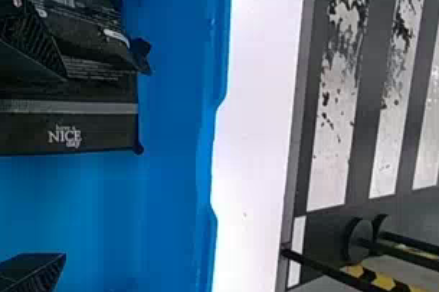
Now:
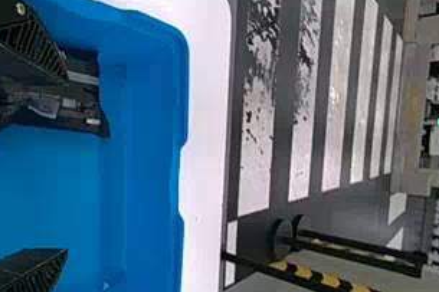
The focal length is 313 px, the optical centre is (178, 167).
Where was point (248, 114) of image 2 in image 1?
[325, 96]
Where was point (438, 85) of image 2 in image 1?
out of view
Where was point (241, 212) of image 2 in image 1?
[310, 207]
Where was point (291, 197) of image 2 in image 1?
[373, 194]
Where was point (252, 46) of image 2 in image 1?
[334, 16]
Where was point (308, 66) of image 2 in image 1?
[405, 40]
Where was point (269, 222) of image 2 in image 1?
[344, 220]
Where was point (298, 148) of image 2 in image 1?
[385, 137]
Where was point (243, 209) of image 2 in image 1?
[314, 204]
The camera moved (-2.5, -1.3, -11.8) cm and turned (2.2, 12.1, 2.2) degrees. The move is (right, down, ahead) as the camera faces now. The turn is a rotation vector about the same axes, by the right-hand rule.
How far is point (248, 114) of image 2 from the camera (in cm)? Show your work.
Same point in image 1: (325, 96)
Lens distortion: small
With the camera's turn undone = (325, 96) rotated by (-2.2, -12.1, -2.2) degrees = (247, 109)
Parallax in y = 109 − 114 = -5 px, too small to triangulate
Depth ≈ 195.6 cm
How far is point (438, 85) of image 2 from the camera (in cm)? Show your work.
Same point in image 1: out of view, so can't triangulate
Depth ≈ 727.3 cm
